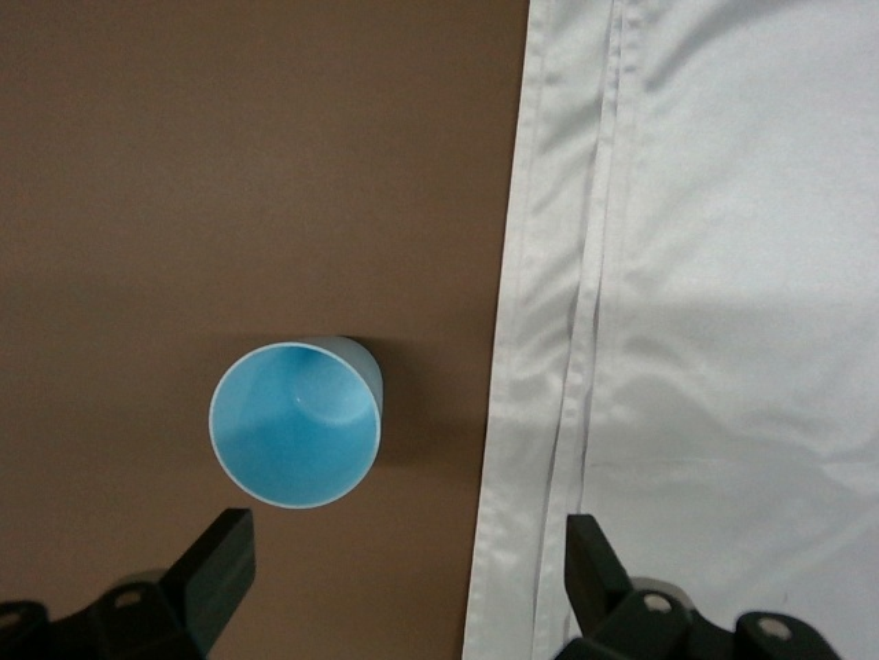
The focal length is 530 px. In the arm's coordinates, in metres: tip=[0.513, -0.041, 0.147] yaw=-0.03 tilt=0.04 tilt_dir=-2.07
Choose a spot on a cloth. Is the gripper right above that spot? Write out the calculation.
Cloth: pixel (684, 371)
Where the gripper would land: (431, 408)
Offset right in the picture ≈ 0.146 m
Offset up in the picture ≈ 0.020 m
Picture right, in the arm's axes = (cos(yaw), sin(yaw)) = (cos(-0.03), sin(-0.03)) = (1.000, -0.030)
Picture up, in the arm's axes = (-sin(yaw), cos(yaw)) = (0.030, 1.000)
Move = offset right · picture right + offset up · picture up = 0.146 · (1.000, -0.030) + 0.020 · (0.030, 1.000) = (0.147, 0.016) m
New position = tip + move = (0.513, -0.041) + (0.147, 0.016) = (0.660, -0.025) m
Length of the move = √(0.147² + 0.016²) = 0.148 m
Lined up (within 0.02 m)? 0.148 ≥ 0.02, so no
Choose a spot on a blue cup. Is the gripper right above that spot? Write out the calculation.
Blue cup: pixel (294, 422)
Where the gripper would land: (431, 408)
Offset right in the picture ≈ -0.079 m
Offset up in the picture ≈ -0.004 m
Picture right, in the arm's axes = (cos(yaw), sin(yaw)) = (cos(-0.03), sin(-0.03)) = (1.000, -0.030)
Picture up, in the arm's axes = (-sin(yaw), cos(yaw)) = (0.030, 1.000)
Move = offset right · picture right + offset up · picture up = -0.079 · (1.000, -0.030) + (-0.004) · (0.030, 1.000) = (-0.079, -0.002) m
New position = tip + move = (0.513, -0.041) + (-0.079, -0.002) = (0.434, -0.043) m
Length of the move = √((-0.079)² + (-0.002)²) = 0.079 m
Lined up (within 0.02 m)? 0.079 ≥ 0.02, so no
